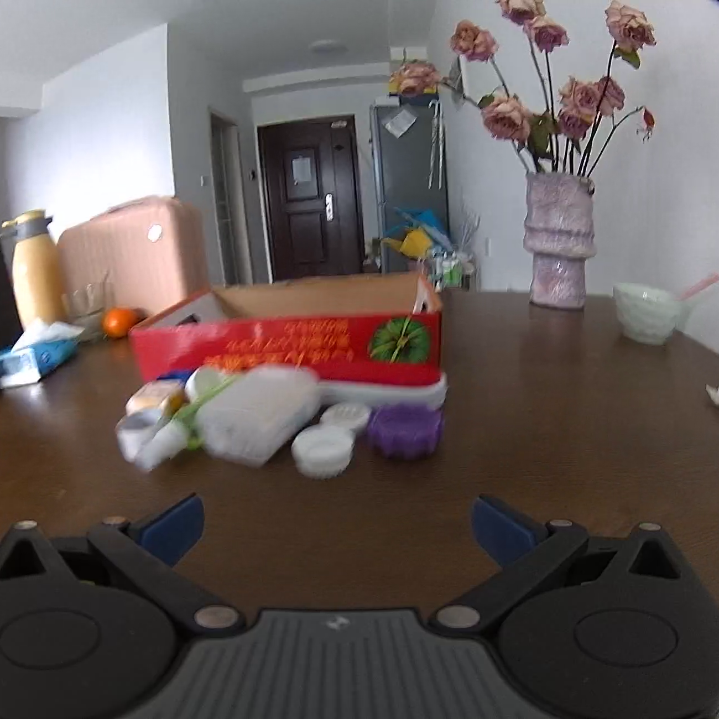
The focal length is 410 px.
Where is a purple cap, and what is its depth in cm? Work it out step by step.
Position in the image: (400, 430)
Edges: (367, 429), (441, 434)
Span in pixels = √((441 − 367)² + (434 − 429)²) = 74 px
Actual span ≈ 5.1 cm
Distance from the camera = focal length × actual span ÷ span in pixels = 410 × 5.1 ÷ 74 = 28.3 cm
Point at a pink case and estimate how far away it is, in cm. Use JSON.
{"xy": [149, 245], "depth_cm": 66.9}
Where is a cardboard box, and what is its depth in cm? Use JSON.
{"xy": [321, 321], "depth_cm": 38.1}
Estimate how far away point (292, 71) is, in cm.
349.0
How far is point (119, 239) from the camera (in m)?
0.662
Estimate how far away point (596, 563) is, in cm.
7.2
